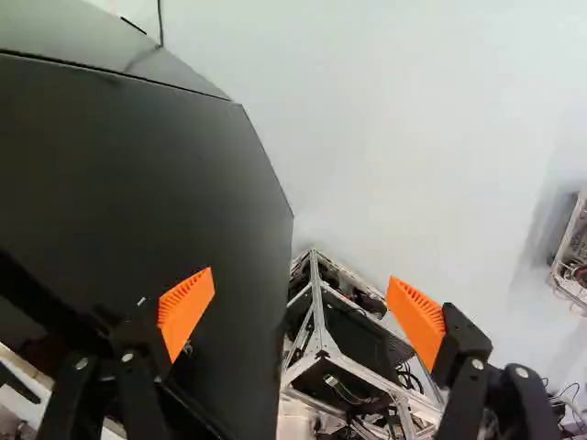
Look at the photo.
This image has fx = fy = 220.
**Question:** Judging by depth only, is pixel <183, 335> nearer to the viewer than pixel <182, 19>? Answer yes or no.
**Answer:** yes

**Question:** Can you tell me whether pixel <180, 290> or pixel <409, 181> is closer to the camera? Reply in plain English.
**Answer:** Pixel <180, 290>, it seems.

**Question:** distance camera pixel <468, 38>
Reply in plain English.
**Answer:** Maybe 69 cm.

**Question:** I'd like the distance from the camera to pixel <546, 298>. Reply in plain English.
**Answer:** Close to 115 cm.

